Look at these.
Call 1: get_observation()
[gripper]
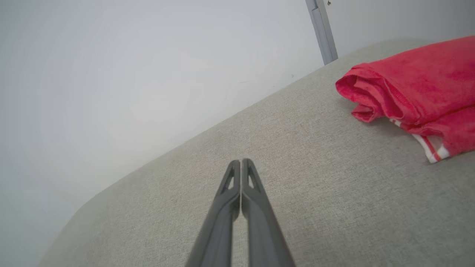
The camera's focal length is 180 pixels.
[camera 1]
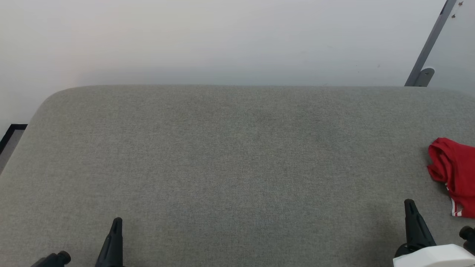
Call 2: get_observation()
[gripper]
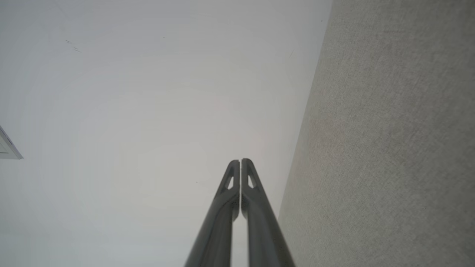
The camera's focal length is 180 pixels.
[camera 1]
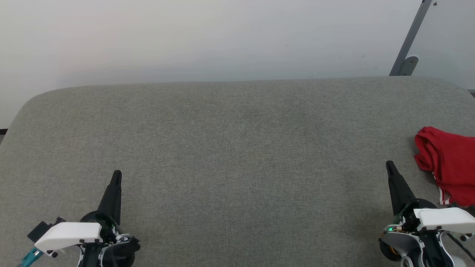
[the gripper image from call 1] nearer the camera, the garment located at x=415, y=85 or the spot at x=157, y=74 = the garment located at x=415, y=85
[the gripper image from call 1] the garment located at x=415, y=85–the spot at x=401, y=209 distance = 12.6 centimeters
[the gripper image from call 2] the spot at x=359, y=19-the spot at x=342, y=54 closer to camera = the spot at x=359, y=19
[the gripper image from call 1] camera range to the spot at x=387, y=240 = 13.4 centimeters
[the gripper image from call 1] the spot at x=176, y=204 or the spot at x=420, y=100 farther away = the spot at x=176, y=204
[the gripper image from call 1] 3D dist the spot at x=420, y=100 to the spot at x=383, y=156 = 6.2 centimeters
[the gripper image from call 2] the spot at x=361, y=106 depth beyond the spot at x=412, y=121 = 6.4 centimeters
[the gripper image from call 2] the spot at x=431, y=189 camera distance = 12.6 centimeters
